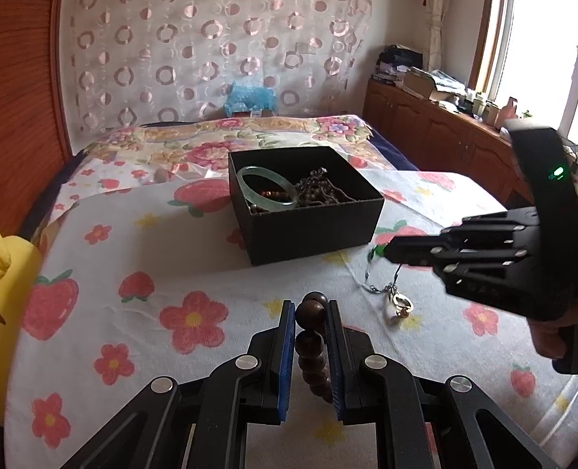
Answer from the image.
The range offset of the point at (x=365, y=36) beyond the point at (x=143, y=156) is 0.734 meters.
The distance from the camera to the point at (x=482, y=40) is 1.218 meters.
Measured point to point, the point at (x=157, y=396) and the point at (x=271, y=175) are 0.277 meters apart.
Between the point at (x=157, y=396) and the point at (x=130, y=128), the one that lies farther from the camera is the point at (x=130, y=128).
From the look of it, the point at (x=271, y=175) is 0.313 meters from the camera.
The point at (x=482, y=40) and the point at (x=130, y=128) are 2.297 meters apart.
The distance between the lens and the point at (x=143, y=36) is 1.347 meters.
